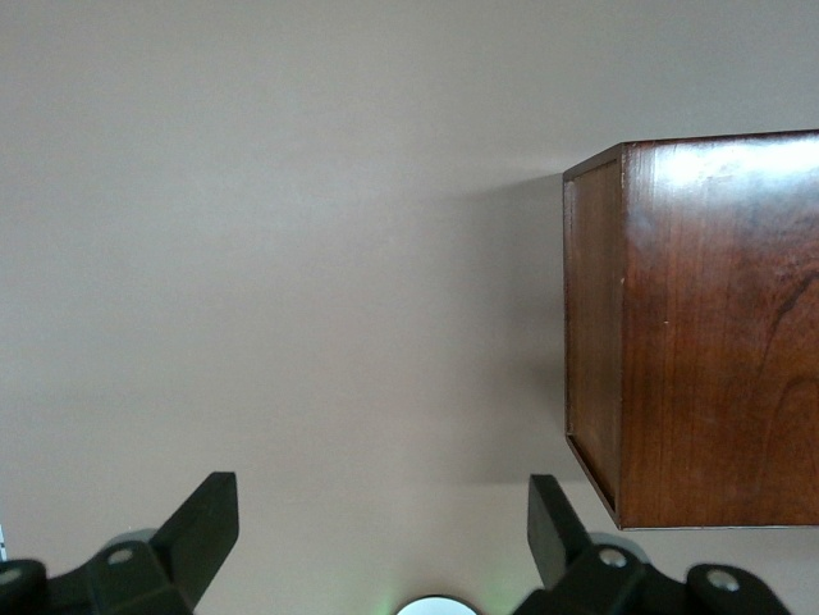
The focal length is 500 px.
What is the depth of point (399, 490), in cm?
68.9
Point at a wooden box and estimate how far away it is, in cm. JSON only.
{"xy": [698, 328], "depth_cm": 42.0}
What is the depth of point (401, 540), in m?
0.701
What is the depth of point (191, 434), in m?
0.696
